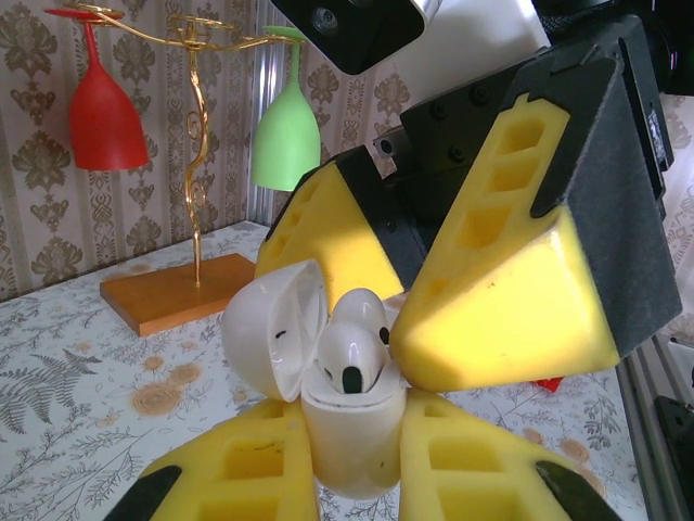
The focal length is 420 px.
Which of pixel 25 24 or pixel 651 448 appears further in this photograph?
pixel 25 24

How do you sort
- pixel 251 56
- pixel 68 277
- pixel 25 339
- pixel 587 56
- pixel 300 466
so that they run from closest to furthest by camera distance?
pixel 300 466, pixel 587 56, pixel 25 339, pixel 68 277, pixel 251 56

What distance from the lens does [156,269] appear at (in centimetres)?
64.2

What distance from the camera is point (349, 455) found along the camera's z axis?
75mm

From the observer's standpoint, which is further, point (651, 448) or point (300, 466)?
point (651, 448)

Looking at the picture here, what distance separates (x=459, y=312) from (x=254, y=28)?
0.864m

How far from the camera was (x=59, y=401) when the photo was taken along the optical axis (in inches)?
14.97

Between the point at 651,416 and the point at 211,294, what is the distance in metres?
0.555

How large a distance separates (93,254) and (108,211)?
0.068 m

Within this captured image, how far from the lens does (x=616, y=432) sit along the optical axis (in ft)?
1.468

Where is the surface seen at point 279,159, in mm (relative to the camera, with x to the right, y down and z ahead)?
(-80, -115, 474)

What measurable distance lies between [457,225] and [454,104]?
0.202 feet

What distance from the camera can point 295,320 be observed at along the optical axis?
0.088 metres

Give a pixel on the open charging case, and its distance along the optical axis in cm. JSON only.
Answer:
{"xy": [347, 434], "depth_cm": 7.3}

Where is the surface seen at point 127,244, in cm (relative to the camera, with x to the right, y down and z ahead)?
(-35.5, -2.6, 66.8)

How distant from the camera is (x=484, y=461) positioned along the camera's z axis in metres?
0.068

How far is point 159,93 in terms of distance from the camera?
25.34 inches

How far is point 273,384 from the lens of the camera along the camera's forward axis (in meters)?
0.076
